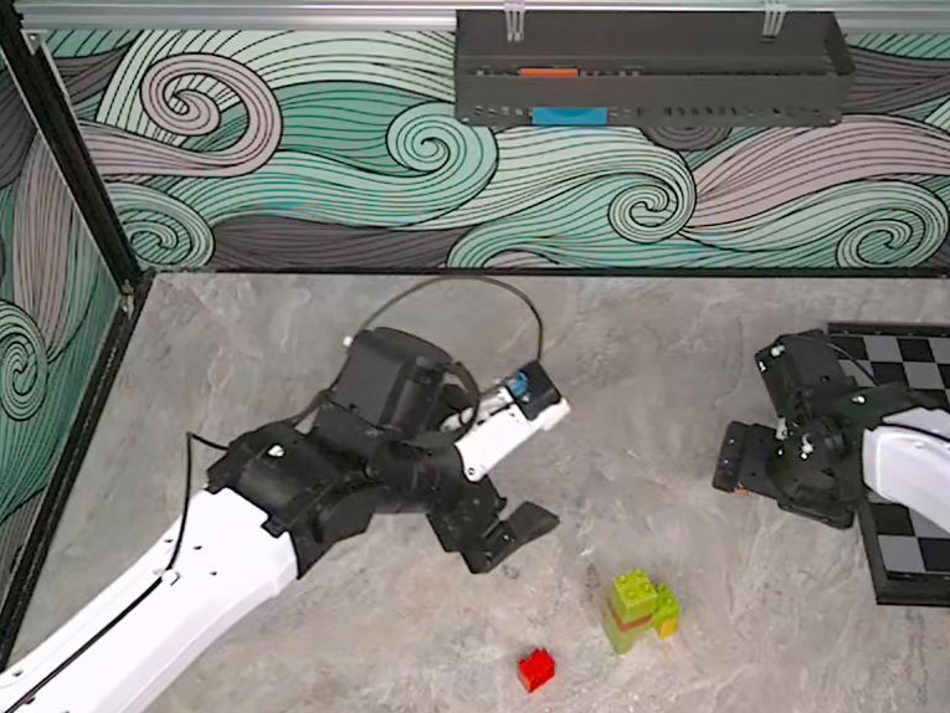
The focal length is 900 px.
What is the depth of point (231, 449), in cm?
55.5
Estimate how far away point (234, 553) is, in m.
0.489
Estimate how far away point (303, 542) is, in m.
0.521
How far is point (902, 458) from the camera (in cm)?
62.4
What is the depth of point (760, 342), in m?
1.167
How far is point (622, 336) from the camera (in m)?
1.173
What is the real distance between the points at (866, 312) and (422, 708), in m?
0.756
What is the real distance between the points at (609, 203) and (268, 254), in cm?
47.9
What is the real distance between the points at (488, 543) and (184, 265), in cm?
79.0
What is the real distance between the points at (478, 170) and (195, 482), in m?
0.513
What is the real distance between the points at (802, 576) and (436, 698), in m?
0.400
